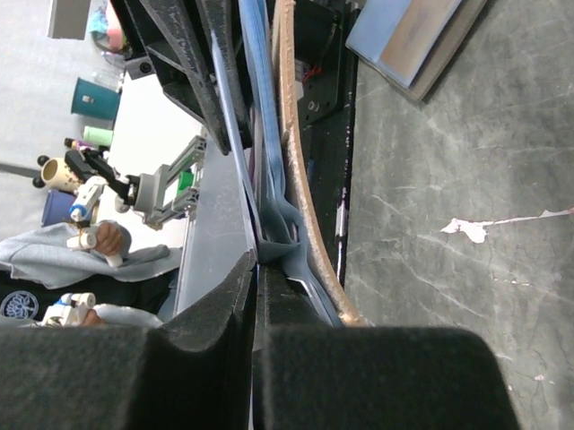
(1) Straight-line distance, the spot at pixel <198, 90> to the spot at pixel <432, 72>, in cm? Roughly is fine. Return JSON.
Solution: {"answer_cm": 21}
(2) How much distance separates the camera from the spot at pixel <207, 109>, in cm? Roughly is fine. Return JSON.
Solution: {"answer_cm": 15}
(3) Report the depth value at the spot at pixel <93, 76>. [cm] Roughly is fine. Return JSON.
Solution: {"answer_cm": 265}
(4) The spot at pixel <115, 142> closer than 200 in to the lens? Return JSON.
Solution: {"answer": true}
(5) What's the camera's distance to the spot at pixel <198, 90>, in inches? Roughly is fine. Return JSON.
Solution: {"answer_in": 6}
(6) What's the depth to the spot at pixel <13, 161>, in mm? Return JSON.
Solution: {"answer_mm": 2335}
